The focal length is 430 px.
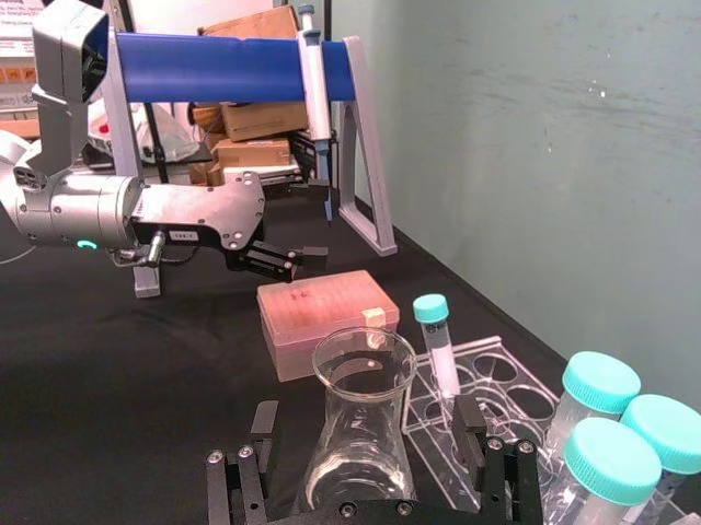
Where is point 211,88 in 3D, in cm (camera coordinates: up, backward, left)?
(19.3, -47.0, 15.0)

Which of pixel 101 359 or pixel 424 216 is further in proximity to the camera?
pixel 424 216

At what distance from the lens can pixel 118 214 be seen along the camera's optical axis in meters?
0.309

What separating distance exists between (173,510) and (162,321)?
21.7 cm

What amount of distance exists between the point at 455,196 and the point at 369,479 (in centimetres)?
102.4

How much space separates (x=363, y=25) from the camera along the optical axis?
143.5cm

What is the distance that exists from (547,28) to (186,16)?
79.04 inches

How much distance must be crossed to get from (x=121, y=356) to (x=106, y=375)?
2.6 centimetres

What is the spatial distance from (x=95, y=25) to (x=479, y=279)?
3.351 ft

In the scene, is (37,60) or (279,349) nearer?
(37,60)

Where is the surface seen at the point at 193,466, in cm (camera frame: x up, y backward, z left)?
(-14.4, -30.4, 11.0)

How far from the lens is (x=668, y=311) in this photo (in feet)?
2.213

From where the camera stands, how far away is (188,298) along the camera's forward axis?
0.489 meters

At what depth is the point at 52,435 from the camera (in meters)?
0.324

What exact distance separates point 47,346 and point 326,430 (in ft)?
1.153

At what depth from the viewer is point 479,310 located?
49.2 centimetres

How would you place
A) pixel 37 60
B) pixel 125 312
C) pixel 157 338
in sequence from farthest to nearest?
1. pixel 125 312
2. pixel 157 338
3. pixel 37 60

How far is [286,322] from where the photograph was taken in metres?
0.373

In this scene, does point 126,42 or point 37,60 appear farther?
point 126,42

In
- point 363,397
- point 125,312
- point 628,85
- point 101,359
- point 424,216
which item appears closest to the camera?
point 363,397

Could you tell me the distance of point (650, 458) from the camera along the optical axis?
0.177 metres

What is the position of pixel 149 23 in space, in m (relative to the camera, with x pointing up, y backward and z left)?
(1.207, -2.141, 0.998)

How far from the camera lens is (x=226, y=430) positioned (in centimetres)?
33.2
